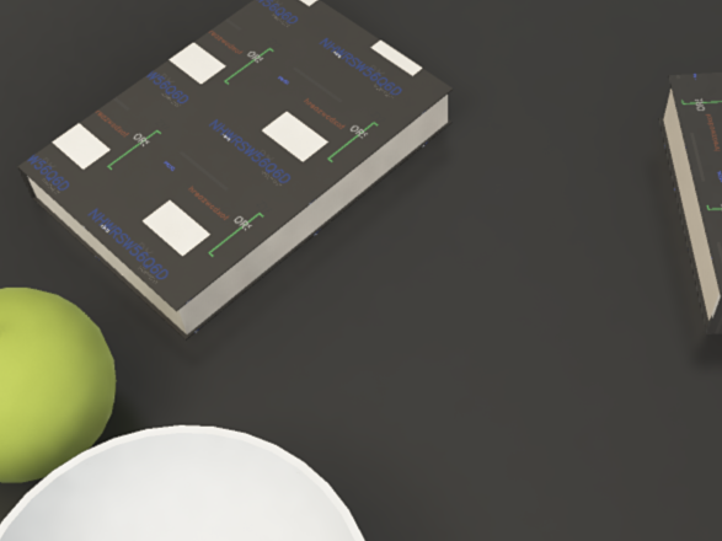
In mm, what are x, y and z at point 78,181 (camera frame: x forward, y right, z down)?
(561, -135, -43)

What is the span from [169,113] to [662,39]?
261mm

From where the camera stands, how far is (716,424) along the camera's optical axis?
0.500 m

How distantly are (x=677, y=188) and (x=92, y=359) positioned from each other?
287mm

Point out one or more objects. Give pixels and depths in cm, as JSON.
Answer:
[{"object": "book", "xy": [236, 153], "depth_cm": 56.6}]

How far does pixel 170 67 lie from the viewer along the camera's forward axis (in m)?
0.601

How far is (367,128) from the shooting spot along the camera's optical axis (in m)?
0.570

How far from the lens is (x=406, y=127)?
574 millimetres

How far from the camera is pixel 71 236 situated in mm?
574

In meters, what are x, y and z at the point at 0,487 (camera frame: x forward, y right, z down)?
(0.499, -0.154, 0.093)

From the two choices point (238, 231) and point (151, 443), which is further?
point (238, 231)

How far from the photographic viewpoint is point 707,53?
62.1cm

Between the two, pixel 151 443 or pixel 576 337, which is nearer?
pixel 151 443

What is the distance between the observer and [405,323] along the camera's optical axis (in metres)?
0.536

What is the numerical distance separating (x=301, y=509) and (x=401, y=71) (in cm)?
24.1

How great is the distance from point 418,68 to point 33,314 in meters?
0.235

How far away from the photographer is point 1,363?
44.9 centimetres
